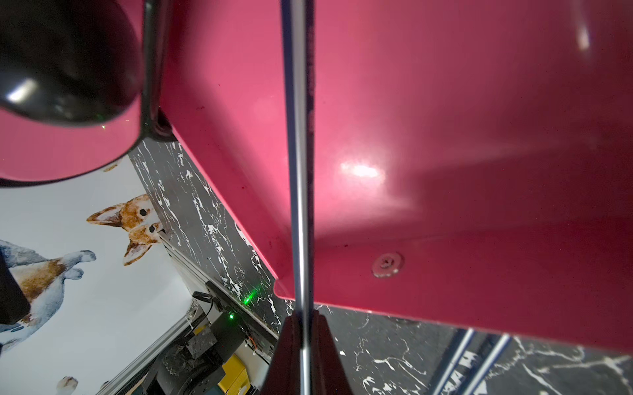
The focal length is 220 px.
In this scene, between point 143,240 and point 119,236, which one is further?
point 143,240

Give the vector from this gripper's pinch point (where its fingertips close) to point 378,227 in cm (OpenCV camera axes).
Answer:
(3.9, -3.6, 2.8)

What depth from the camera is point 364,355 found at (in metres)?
0.211

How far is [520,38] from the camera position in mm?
61

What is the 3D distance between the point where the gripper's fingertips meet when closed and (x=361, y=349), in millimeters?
149

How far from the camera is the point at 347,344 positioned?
22.2cm

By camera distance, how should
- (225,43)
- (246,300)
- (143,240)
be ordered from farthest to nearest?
(143,240)
(246,300)
(225,43)

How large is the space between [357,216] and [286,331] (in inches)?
2.78

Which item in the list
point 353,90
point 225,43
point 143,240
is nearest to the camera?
point 353,90

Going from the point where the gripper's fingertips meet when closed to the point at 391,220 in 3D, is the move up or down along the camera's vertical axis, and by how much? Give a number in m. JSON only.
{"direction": "up", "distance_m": 0.041}

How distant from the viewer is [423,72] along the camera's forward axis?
7.7 cm

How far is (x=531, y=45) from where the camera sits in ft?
0.201

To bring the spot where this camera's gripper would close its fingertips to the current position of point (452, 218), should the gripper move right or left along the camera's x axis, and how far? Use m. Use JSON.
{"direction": "right", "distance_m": 0.063}

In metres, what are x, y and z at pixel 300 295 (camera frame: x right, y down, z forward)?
(-0.002, 0.030, 0.076)

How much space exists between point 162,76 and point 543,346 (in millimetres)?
208

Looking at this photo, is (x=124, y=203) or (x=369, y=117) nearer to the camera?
(x=369, y=117)

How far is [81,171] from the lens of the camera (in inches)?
4.11

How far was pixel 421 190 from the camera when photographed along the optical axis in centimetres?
10.0

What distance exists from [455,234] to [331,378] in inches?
3.04

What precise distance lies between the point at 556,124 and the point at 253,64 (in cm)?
11.9

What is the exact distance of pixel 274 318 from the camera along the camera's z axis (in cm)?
31.8

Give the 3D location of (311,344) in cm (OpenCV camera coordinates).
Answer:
(0.1, 4.5, 7.4)

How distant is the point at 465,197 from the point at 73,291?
2.227ft

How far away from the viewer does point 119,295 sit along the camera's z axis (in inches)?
20.66

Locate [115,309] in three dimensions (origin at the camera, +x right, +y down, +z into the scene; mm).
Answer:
(-455, 243, 526)

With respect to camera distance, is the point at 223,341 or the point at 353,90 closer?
the point at 353,90

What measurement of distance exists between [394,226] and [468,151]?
4.8 cm
